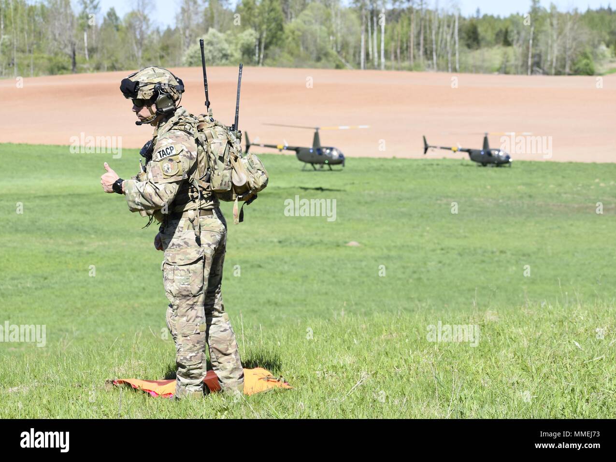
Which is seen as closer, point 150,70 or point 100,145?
point 150,70

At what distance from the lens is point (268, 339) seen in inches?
317

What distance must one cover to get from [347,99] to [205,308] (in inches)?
2886

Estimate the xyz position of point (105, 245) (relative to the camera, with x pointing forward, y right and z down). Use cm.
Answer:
(2321, -625, 44)

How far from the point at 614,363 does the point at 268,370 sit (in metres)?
2.85

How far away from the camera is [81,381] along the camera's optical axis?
20.8 feet

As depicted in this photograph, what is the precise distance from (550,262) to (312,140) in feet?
131

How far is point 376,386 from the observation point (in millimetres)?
5682

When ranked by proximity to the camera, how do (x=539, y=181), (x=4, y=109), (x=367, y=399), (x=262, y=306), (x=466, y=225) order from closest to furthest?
(x=367, y=399), (x=262, y=306), (x=466, y=225), (x=539, y=181), (x=4, y=109)

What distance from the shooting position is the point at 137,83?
5766 millimetres

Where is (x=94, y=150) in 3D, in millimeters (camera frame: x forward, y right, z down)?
(53982, -15335, -5811)

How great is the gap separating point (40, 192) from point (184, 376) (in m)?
30.8

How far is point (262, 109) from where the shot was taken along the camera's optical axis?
72.8 m

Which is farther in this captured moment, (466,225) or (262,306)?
(466,225)

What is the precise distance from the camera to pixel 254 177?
610cm

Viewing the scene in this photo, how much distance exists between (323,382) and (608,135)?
2358 inches

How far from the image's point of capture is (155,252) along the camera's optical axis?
22.0m

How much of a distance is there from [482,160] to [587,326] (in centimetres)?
4056

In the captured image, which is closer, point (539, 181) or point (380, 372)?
point (380, 372)

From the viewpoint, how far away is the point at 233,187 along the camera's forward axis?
6080 mm

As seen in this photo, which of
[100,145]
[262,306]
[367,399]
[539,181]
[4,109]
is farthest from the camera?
[4,109]

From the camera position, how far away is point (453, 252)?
2227 centimetres
